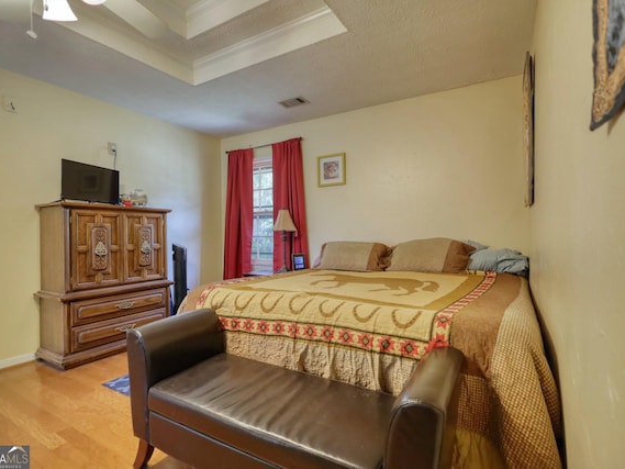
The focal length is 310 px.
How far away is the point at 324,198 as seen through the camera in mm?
3872

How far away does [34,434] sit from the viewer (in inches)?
66.5

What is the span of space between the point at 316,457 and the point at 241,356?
85 centimetres

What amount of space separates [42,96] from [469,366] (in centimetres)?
388

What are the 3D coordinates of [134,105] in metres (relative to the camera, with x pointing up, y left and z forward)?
(1.40, 1.94, 3.41)

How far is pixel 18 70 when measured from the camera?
8.71ft

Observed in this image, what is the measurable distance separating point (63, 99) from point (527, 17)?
153 inches

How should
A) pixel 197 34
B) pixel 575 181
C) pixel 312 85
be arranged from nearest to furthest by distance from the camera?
pixel 575 181 < pixel 197 34 < pixel 312 85

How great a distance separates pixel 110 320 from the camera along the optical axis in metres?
2.84

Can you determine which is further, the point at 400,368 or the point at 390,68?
the point at 390,68

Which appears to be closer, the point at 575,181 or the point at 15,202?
the point at 575,181

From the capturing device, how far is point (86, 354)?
2.65 meters

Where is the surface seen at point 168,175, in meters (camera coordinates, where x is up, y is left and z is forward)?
(0.75, 1.81, 3.94)

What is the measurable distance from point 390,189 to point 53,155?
3.33 meters

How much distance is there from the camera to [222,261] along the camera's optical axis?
186 inches

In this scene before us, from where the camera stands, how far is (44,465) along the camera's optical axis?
1.46 metres

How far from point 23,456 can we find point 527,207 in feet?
11.5

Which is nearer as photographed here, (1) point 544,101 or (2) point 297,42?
(1) point 544,101

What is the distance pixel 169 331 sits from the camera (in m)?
1.49

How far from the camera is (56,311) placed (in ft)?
8.69

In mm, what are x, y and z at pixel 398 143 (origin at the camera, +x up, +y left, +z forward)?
(987, -927, 3400)

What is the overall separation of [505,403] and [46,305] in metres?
3.45

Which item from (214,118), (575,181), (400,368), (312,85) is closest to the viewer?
(575,181)
